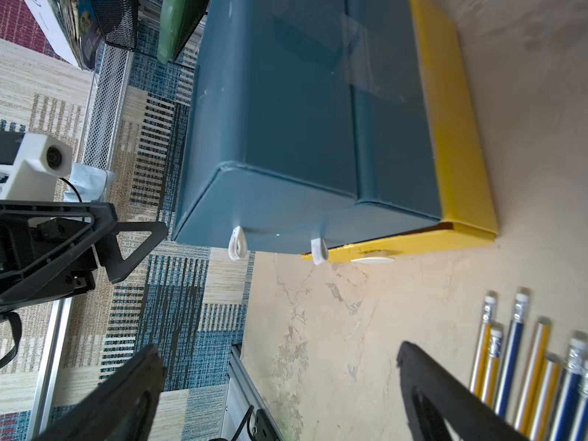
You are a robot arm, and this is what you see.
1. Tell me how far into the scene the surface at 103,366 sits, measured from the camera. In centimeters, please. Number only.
54
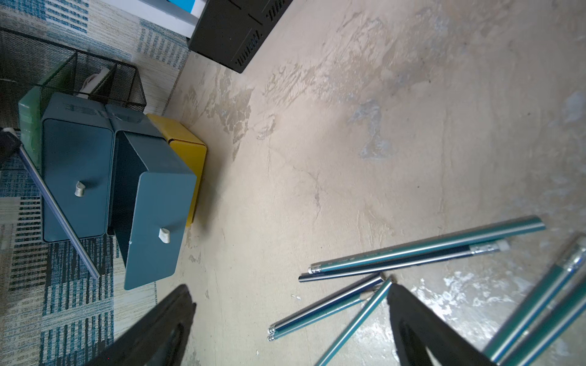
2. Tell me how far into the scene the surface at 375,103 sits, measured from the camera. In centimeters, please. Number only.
20
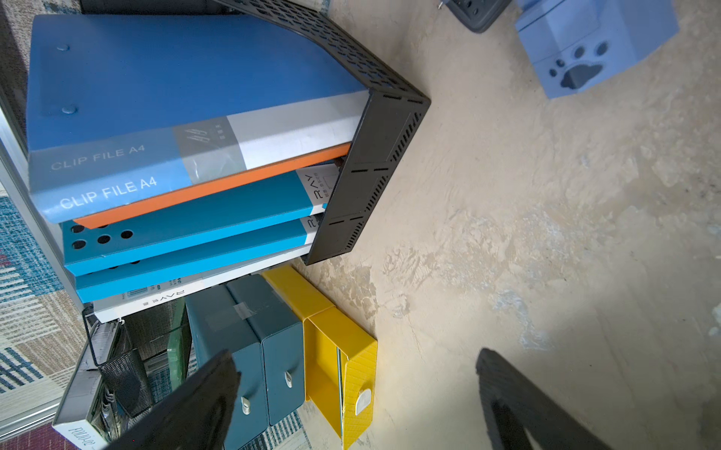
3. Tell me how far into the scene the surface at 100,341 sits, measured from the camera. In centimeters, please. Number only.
50
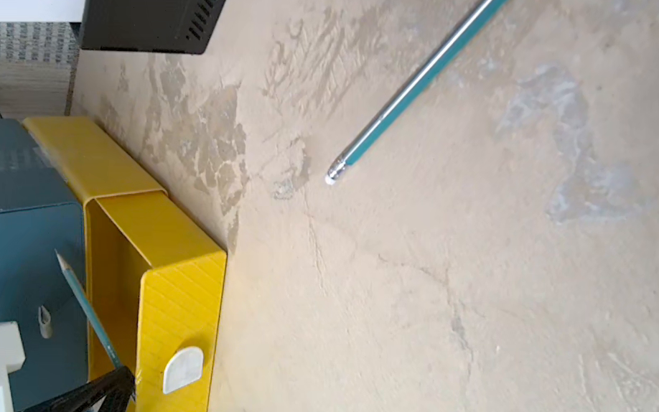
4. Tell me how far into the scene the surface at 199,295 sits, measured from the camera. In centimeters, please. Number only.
36
